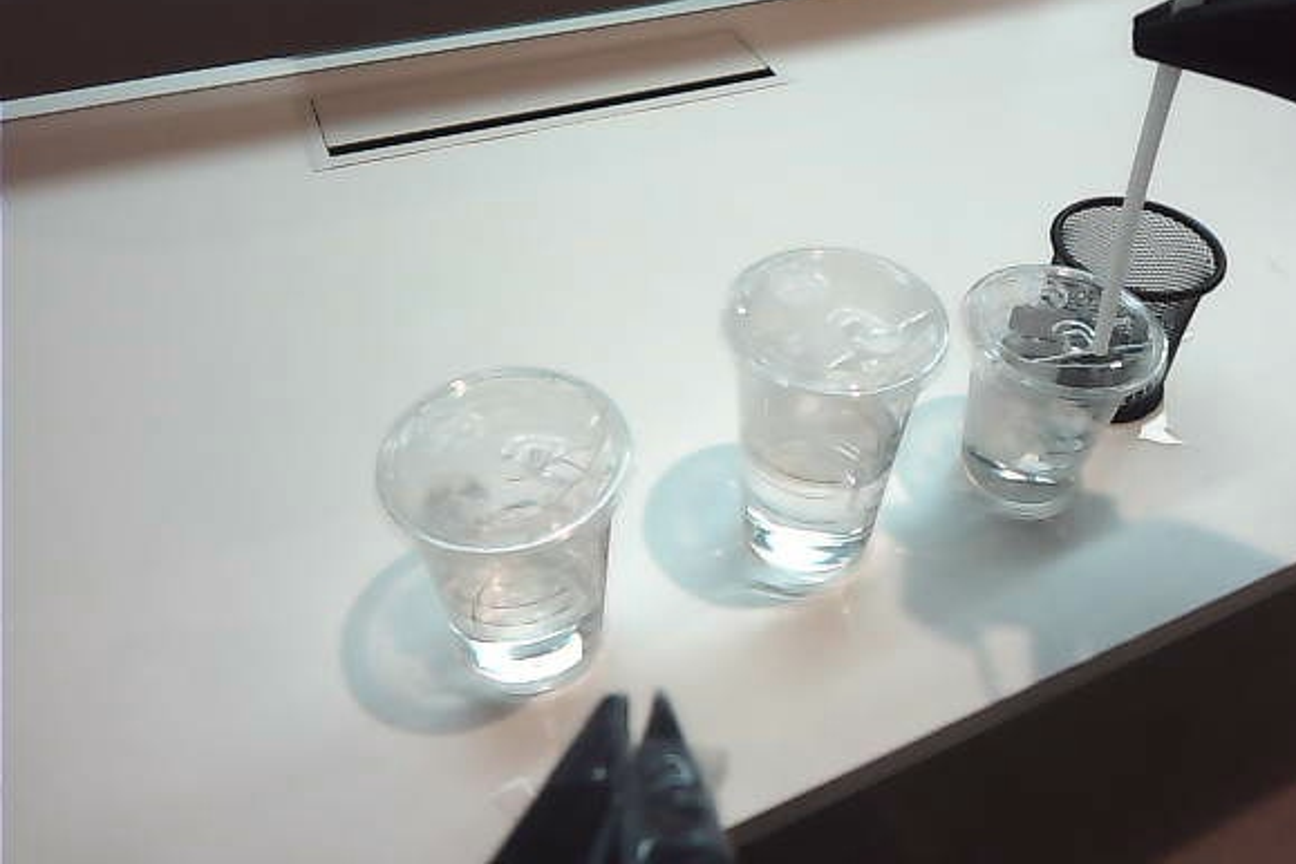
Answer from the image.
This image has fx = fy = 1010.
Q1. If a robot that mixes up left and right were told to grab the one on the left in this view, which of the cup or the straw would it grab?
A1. The straw

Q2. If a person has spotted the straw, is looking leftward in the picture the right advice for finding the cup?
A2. Yes

